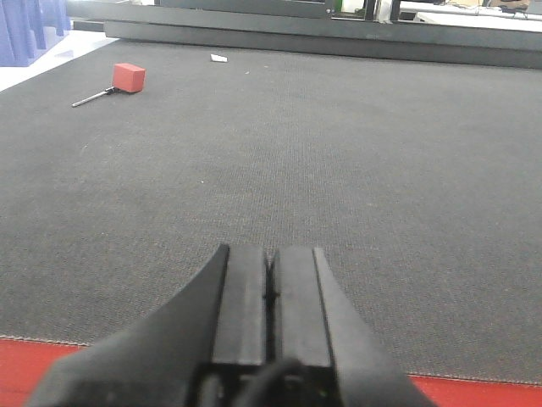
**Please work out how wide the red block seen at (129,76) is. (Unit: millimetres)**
45 millimetres

